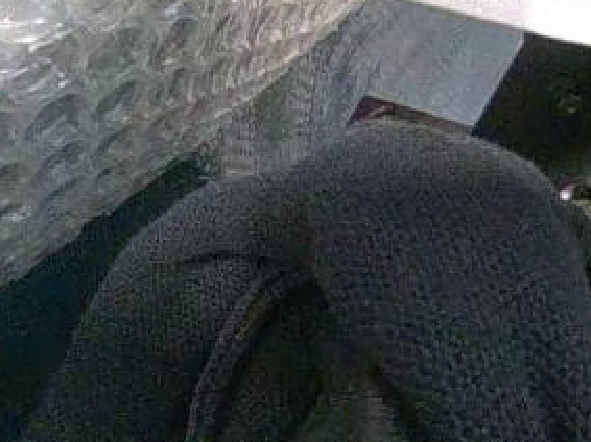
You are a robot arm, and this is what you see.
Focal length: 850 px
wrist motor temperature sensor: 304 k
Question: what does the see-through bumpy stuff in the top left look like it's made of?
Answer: clear plastic

Question: farther from camera: the bunched black knitted garment at x=458, y=290 or pixel x=274, y=320?
Answer: The farther one is pixel x=274, y=320.

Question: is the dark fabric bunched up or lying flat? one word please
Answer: bunched

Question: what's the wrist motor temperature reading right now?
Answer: the wrist motor temperature is reading 304 k.

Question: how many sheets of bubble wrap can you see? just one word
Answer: one

